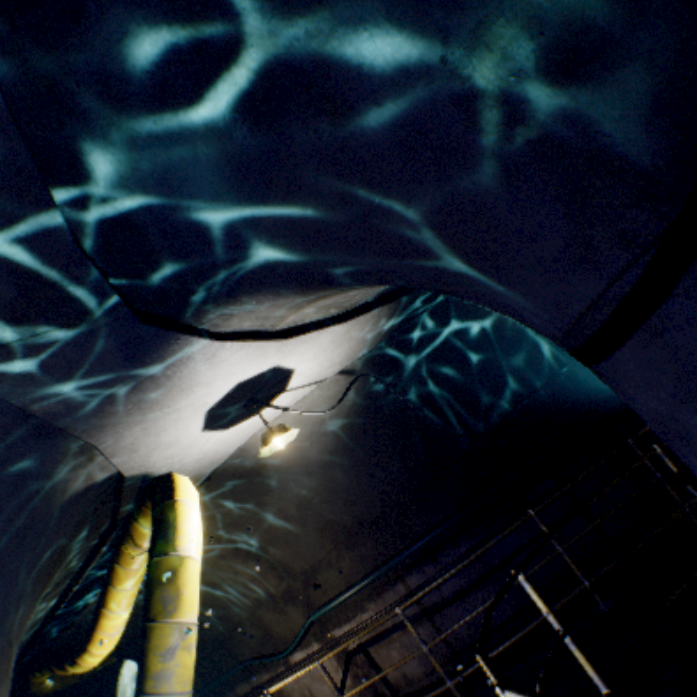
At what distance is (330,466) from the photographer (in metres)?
7.34

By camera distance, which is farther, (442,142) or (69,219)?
(69,219)

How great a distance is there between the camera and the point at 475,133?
2.22 metres

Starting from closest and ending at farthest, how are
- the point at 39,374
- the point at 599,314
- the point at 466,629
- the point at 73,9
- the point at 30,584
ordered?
1. the point at 73,9
2. the point at 599,314
3. the point at 39,374
4. the point at 30,584
5. the point at 466,629

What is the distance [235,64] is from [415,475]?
20.3 feet

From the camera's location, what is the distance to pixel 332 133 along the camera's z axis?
7.73ft

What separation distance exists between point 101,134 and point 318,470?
5.63m

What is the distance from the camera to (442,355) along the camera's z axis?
292 inches

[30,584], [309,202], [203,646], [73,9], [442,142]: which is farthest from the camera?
[203,646]

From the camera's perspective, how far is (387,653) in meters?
7.49

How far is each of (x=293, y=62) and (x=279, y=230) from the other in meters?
0.93

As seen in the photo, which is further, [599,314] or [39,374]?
[39,374]

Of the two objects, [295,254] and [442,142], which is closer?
[442,142]

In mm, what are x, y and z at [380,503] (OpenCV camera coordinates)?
(430, 2157, 7489)

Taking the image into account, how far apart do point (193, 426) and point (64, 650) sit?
5.46 metres

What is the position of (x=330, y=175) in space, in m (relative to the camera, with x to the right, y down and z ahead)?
(-0.08, -0.71, 2.55)

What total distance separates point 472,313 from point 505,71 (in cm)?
541

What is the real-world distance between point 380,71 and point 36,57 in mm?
1119

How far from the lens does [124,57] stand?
6.76ft

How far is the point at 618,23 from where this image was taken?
1.87 meters

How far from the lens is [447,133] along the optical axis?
2245 mm

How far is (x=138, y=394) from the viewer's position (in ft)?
13.0

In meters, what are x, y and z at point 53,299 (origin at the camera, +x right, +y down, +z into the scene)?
(-1.40, -0.21, 2.75)
